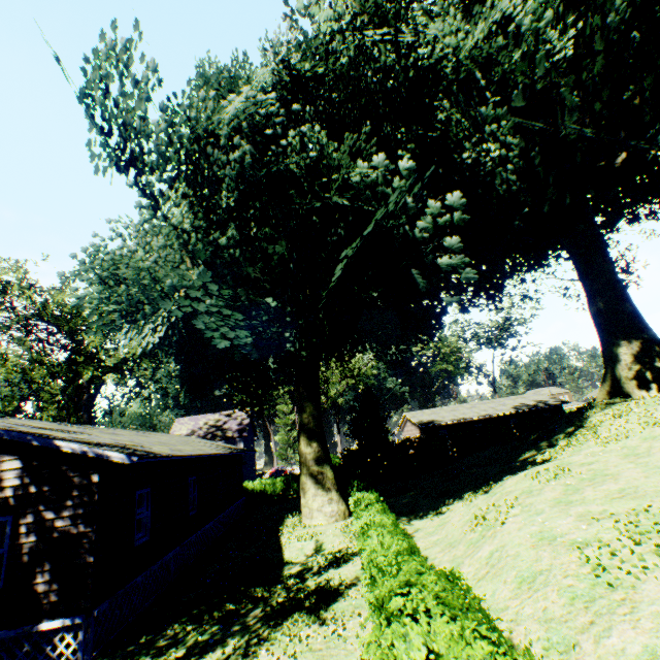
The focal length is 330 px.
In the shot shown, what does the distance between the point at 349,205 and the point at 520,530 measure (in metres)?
10.3

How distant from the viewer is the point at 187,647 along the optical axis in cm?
783

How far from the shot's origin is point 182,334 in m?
20.3

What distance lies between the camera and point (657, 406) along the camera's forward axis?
542 inches

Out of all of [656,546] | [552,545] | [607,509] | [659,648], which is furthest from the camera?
[607,509]

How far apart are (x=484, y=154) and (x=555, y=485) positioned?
1270 cm

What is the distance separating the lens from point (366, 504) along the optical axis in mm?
12445

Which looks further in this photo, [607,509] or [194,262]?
[194,262]

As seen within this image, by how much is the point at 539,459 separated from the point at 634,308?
9.25 metres

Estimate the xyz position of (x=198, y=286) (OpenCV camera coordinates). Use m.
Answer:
(-6.09, -2.03, 15.30)

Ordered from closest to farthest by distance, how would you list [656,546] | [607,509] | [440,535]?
[656,546] → [607,509] → [440,535]

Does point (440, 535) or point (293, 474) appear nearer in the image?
point (440, 535)

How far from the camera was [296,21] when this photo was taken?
13234 mm

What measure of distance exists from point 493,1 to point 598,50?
23.4 feet

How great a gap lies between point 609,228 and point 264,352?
31.7 m

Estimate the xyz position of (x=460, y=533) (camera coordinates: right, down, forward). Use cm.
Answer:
(421, 657, 1064)

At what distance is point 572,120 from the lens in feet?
43.6

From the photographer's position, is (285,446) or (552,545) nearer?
(552,545)

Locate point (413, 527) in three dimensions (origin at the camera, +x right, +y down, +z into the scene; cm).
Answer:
(351, 835, 1395)

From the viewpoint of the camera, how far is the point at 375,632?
12.0 ft

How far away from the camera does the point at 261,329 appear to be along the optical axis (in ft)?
46.5

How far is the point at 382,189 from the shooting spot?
34.1 feet

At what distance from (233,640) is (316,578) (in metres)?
3.57
